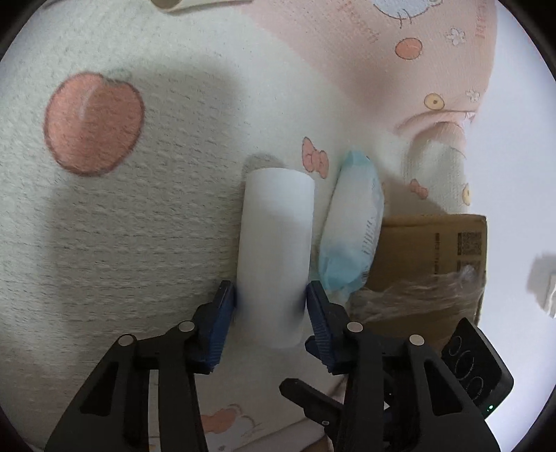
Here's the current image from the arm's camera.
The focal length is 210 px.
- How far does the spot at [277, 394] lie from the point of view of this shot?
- around 162mm
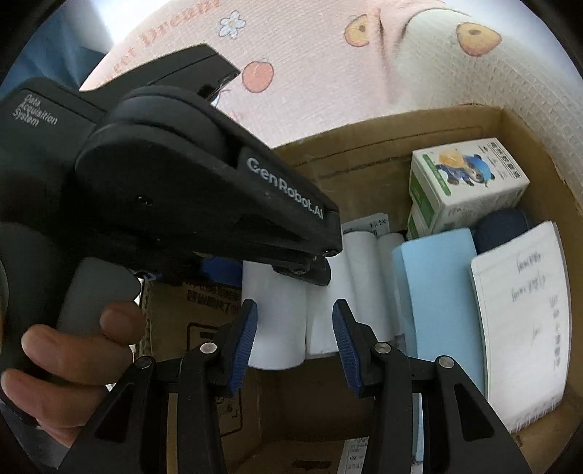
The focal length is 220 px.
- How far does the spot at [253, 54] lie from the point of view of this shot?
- around 328mm
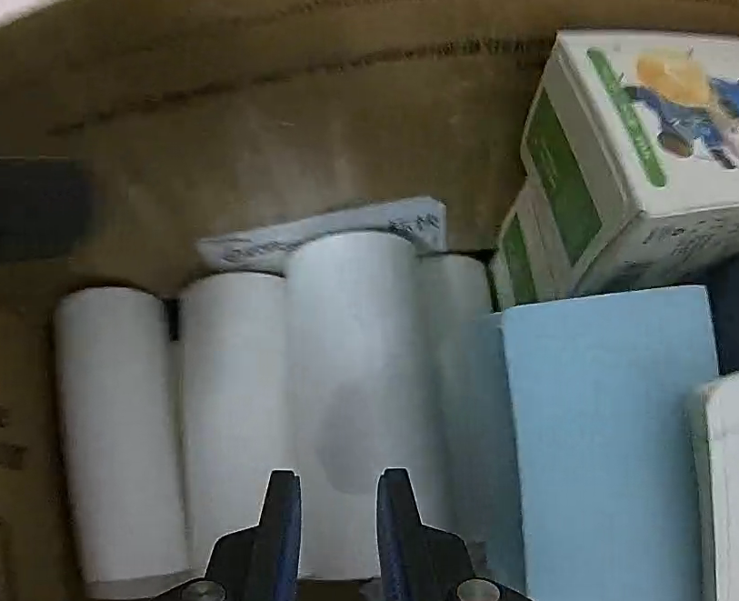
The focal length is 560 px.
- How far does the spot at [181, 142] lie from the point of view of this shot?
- around 145mm
